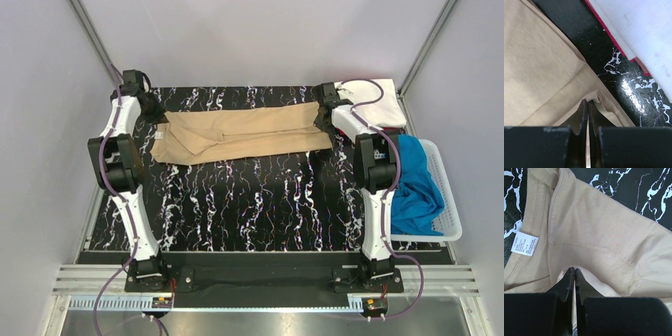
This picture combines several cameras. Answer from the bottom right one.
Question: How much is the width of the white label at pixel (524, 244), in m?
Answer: My estimate is 0.030 m.

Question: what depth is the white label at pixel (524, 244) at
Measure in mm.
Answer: Roughly 191 mm from the viewpoint.

